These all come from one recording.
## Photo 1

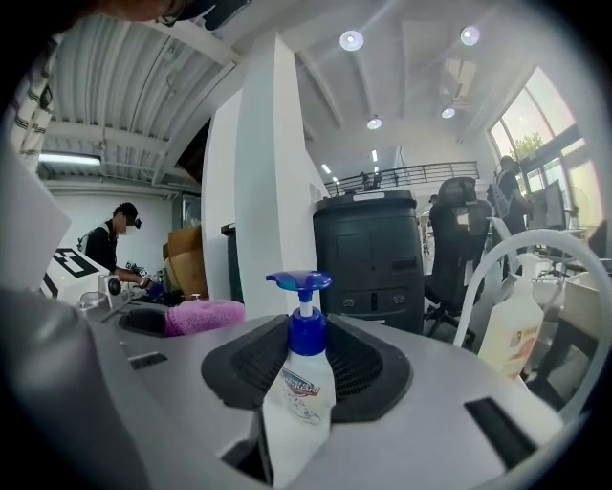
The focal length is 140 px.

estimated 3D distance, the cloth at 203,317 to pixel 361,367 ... 11.4 centimetres.
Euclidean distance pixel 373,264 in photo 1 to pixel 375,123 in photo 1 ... 546.9 centimetres.
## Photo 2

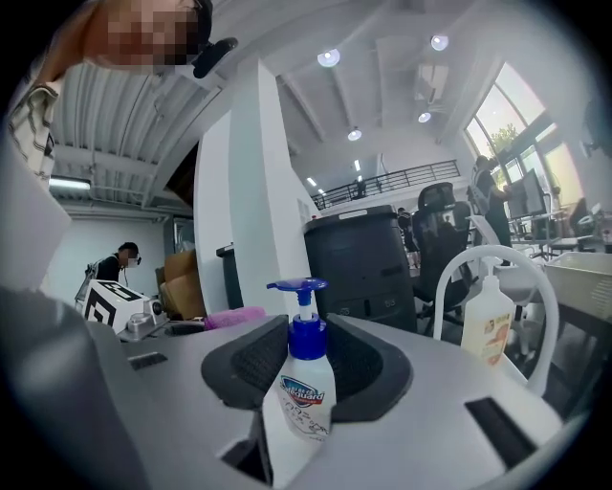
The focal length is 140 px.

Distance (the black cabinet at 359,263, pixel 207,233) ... 124.1 centimetres.
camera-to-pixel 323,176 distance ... 591.8 centimetres.
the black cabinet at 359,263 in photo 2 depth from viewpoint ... 66.2 centimetres.
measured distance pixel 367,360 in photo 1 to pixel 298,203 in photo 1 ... 50.9 centimetres.
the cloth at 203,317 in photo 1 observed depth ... 9.0 centimetres.
